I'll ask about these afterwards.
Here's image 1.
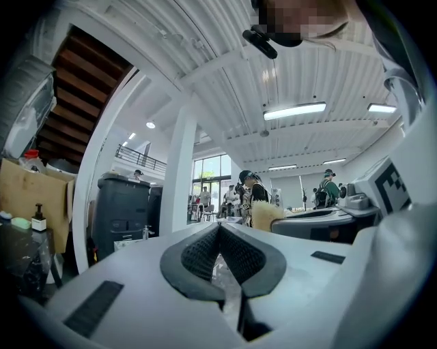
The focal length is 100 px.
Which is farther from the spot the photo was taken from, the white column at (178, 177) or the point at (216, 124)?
point at (216, 124)

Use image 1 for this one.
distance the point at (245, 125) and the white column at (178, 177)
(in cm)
231

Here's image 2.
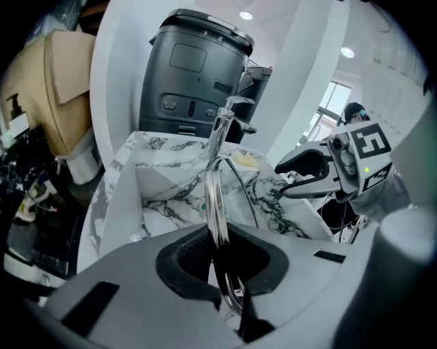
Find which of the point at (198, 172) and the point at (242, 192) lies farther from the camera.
point at (242, 192)

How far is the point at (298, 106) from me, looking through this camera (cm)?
34

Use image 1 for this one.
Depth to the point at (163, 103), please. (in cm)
202

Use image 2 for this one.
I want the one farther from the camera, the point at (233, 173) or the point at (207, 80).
point at (207, 80)

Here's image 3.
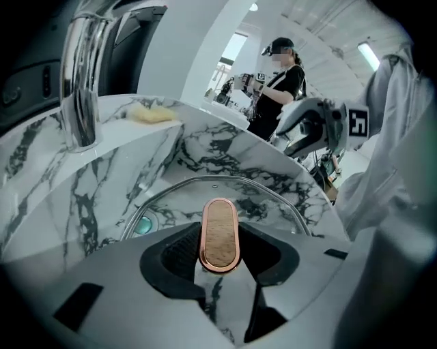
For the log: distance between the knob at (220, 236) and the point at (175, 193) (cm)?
17

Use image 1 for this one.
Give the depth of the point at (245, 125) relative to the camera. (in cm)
258

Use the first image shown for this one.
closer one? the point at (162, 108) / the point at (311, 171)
point at (162, 108)

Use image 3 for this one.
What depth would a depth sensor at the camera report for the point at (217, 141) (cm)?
24

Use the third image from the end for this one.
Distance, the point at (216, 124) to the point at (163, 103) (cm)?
141

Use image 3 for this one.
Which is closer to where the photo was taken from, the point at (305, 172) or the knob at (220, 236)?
knob at (220, 236)

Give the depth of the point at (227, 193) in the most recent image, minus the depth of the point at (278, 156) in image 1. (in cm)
-388

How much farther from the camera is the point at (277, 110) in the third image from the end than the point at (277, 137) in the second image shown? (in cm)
114

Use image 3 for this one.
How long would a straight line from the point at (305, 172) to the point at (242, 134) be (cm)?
18

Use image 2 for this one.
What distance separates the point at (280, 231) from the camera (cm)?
28

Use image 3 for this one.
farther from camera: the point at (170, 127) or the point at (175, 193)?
point at (175, 193)

